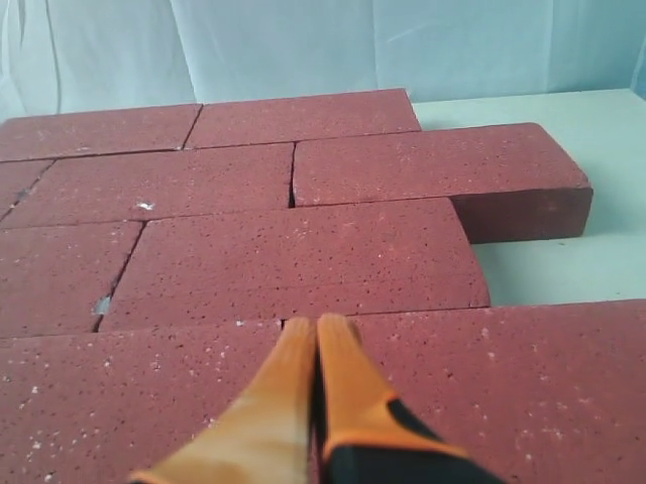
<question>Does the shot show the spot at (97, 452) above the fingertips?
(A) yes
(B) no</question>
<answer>(B) no</answer>
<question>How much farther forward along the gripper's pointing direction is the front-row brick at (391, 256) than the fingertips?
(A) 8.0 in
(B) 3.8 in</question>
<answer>(A) 8.0 in</answer>
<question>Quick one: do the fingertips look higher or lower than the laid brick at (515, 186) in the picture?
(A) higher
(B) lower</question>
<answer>(B) lower</answer>
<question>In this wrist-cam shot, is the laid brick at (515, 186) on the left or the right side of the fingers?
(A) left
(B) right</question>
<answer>(B) right</answer>
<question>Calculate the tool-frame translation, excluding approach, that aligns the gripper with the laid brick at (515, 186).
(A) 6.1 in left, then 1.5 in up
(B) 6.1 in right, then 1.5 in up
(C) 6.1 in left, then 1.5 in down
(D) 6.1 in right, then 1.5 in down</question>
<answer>(D) 6.1 in right, then 1.5 in down</answer>
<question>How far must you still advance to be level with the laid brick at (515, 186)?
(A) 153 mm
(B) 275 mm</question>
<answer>(B) 275 mm</answer>
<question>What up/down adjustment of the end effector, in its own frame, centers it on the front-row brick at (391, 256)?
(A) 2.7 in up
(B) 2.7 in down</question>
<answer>(B) 2.7 in down</answer>
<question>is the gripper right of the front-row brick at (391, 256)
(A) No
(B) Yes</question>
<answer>(A) No</answer>
